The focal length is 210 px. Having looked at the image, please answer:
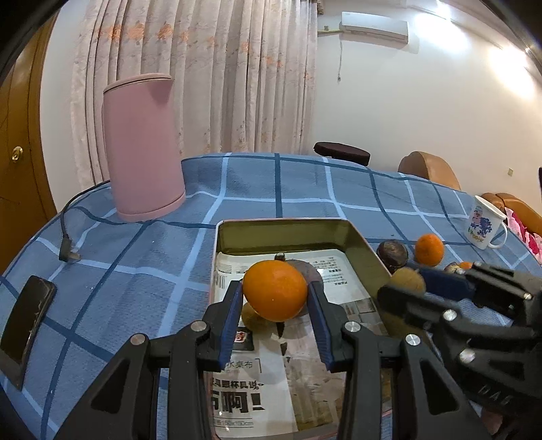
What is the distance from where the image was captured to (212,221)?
290 mm

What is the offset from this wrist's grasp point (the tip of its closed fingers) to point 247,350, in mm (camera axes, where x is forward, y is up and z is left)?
(10, -55, 19)

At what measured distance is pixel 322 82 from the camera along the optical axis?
2038mm

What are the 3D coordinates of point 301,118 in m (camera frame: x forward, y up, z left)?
(2.091, 1.301, -0.324)

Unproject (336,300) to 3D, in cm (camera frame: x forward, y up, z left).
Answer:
(19.0, -6.5, -6.2)

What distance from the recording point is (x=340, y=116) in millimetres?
2188

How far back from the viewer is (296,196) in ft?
1.229

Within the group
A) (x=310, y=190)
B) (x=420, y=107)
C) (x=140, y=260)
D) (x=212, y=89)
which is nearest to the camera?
(x=140, y=260)

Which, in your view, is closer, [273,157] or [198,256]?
[198,256]

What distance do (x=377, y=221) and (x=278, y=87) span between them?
5.882 ft

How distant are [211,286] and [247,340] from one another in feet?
0.175

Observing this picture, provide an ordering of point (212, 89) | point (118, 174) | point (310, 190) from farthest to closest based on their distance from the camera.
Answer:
point (212, 89) > point (310, 190) > point (118, 174)

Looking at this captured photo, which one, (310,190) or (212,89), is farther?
(212,89)

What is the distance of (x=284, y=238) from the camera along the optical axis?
0.780 feet

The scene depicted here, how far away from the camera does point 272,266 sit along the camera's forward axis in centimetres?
11.7

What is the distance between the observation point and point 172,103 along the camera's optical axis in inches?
9.84

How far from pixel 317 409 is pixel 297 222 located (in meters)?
0.182

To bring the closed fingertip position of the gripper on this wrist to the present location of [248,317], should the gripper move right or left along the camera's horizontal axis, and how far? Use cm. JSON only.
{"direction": "left", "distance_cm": 2.0}

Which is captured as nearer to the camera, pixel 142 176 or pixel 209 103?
pixel 142 176

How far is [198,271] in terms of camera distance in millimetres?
208

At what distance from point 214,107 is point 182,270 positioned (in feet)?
4.008

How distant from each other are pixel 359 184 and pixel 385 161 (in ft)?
7.601

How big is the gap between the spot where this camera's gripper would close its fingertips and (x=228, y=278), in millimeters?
84

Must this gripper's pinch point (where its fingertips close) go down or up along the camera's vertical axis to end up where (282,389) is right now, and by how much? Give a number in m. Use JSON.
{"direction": "down", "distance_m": 0.075}

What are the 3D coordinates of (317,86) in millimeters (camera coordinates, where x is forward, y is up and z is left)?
(2086, 1830, -555)

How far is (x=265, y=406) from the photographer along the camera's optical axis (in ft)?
0.340

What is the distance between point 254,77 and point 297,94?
85.5 cm
